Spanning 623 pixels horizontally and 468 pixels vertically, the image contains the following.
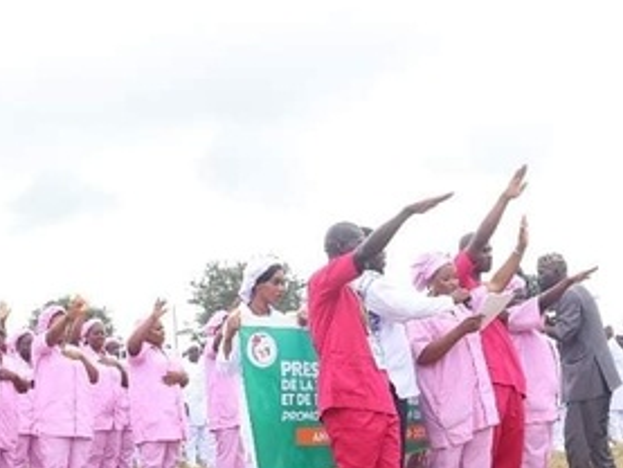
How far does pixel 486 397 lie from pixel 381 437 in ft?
4.11

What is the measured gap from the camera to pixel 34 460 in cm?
1292

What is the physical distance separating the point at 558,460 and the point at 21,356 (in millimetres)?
7462

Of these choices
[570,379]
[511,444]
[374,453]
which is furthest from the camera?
[570,379]

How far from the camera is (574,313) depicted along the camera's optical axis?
9.90m

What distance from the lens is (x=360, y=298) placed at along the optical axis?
6744 millimetres

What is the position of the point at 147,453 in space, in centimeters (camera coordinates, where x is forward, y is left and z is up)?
(1124, 161, -215)

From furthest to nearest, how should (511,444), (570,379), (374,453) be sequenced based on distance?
1. (570,379)
2. (511,444)
3. (374,453)

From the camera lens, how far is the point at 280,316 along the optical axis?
7.46m

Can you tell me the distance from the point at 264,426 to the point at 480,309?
5.01 feet

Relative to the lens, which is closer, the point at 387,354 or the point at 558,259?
the point at 387,354

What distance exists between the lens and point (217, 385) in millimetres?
12815

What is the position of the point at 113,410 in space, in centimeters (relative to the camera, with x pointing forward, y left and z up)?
(1279, 221, -197)

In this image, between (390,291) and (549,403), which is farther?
(549,403)

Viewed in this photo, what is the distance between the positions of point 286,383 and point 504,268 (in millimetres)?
1581

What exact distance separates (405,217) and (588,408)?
419 centimetres

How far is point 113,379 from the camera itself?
1302 cm

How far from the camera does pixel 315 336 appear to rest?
6641mm

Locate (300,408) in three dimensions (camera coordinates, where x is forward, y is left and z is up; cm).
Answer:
(728, 7, -110)

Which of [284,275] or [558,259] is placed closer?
[284,275]

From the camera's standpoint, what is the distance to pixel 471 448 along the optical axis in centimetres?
754

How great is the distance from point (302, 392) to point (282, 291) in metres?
0.65

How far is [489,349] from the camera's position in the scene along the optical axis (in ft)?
26.0
